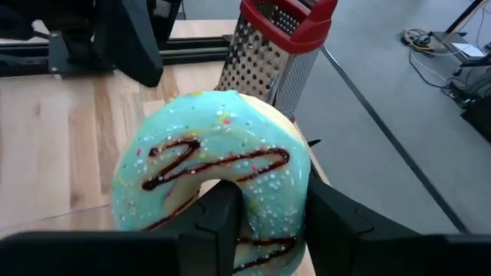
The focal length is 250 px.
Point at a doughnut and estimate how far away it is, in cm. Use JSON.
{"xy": [217, 136], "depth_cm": 8.5}
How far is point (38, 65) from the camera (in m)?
0.487
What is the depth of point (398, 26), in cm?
342.5
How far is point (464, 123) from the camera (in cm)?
249.0
